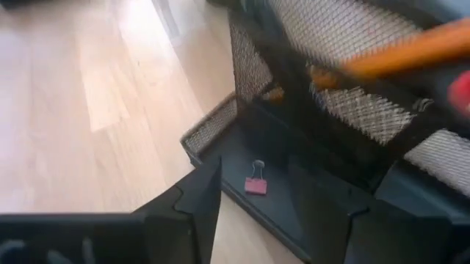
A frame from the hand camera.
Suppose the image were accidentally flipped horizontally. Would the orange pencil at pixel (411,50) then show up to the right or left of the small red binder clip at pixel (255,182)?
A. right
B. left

B

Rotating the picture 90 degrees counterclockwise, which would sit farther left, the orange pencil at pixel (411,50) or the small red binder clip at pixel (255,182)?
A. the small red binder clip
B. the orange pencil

B

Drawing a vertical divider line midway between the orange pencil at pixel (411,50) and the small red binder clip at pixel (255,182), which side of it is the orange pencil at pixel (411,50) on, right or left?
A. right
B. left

A

